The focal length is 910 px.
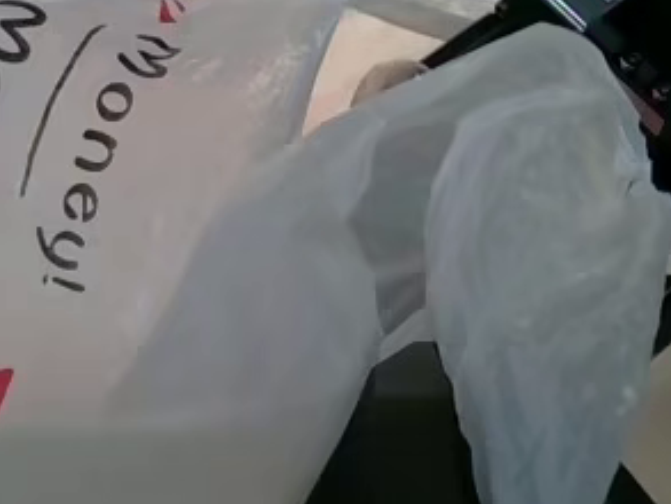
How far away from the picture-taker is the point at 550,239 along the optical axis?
7.8 cm

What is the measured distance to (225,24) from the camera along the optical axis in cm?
17.0

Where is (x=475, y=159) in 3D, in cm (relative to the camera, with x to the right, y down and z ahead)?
(1.4, -0.9, 8.8)

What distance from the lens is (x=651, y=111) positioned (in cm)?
17.2

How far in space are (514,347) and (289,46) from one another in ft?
0.36

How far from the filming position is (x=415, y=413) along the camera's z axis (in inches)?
2.83

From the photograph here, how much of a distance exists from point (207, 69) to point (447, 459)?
4.53 inches

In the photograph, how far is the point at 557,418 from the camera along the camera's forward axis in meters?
0.07

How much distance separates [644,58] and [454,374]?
116mm

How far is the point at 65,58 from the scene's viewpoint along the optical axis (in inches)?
6.42

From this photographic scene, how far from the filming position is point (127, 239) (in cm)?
15.6

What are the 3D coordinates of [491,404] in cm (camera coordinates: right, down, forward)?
(1.2, 1.1, 6.7)

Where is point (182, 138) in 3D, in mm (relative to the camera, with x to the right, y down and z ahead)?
(-27, -20, 162)

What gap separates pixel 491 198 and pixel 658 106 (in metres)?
0.10

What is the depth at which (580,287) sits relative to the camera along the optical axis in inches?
2.87

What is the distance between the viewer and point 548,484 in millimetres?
63

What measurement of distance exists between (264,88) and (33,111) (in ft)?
0.13
